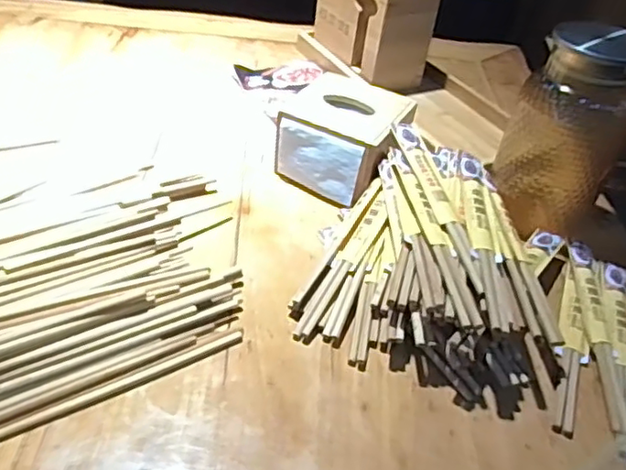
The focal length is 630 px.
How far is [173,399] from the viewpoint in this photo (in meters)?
0.49

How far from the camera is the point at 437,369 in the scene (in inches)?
21.75

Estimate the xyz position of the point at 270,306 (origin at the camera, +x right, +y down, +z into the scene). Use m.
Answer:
(-0.040, 0.066, 0.585)

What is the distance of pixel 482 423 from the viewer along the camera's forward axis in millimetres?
515

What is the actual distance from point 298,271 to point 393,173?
142 mm

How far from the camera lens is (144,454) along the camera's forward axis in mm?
456

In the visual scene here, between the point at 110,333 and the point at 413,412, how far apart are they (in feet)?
0.84

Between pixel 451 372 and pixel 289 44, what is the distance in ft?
2.30

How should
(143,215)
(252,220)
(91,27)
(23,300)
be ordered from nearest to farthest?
(23,300), (143,215), (252,220), (91,27)

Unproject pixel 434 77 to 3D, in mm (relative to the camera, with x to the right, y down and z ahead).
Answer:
(186, -242, 984)

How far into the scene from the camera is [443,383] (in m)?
0.54

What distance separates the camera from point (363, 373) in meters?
0.54

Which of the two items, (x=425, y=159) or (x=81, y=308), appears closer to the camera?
(x=81, y=308)

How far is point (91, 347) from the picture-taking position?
49.9 cm

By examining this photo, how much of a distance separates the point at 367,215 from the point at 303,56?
1.550ft

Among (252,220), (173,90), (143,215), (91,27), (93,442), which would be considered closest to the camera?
(93,442)

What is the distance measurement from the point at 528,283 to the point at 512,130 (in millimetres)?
194

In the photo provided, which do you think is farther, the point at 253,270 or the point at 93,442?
the point at 253,270

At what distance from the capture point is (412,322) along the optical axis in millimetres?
533

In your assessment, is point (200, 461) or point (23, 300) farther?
point (23, 300)

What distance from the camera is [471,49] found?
1.16 metres

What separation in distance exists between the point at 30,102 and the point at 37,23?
319mm

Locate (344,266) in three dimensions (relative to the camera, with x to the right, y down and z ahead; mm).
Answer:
(30, 30, 606)
